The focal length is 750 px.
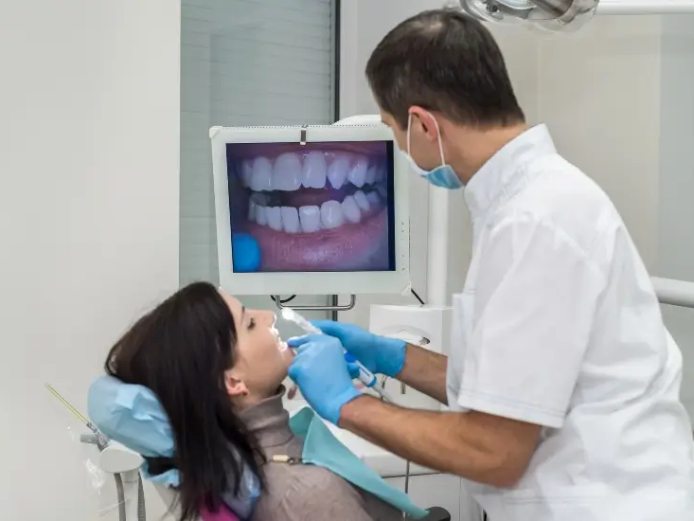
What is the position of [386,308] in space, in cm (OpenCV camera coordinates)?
(10, 12, 190)

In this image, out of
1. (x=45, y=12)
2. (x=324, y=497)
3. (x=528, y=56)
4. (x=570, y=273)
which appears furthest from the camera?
(x=528, y=56)

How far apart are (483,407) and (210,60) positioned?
1827 mm

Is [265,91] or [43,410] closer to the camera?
[43,410]

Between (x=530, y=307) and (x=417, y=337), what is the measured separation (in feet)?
2.83

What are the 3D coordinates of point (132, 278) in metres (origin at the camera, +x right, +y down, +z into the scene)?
(-0.53, 0.05, 1.87)

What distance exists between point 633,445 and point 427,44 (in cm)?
68

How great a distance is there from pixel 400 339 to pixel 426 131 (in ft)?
2.27

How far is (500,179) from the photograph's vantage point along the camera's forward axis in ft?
3.88

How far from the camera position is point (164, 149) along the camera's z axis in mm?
1912

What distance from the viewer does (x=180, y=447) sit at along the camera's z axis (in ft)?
4.29

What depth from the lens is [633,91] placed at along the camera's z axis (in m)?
2.07

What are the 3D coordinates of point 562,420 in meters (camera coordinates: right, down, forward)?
(0.30, 0.22, 1.06)

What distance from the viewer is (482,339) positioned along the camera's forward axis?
3.49ft

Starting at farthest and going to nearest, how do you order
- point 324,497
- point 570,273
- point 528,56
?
point 528,56 → point 324,497 → point 570,273

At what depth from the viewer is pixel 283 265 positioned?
6.26ft

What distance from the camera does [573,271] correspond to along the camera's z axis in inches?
41.1

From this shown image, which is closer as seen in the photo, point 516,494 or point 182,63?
point 516,494

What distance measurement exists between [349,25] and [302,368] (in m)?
1.76

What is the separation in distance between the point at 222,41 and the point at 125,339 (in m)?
1.43

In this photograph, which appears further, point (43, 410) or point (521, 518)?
point (43, 410)

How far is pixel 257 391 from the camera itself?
4.69 feet

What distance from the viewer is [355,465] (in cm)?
143
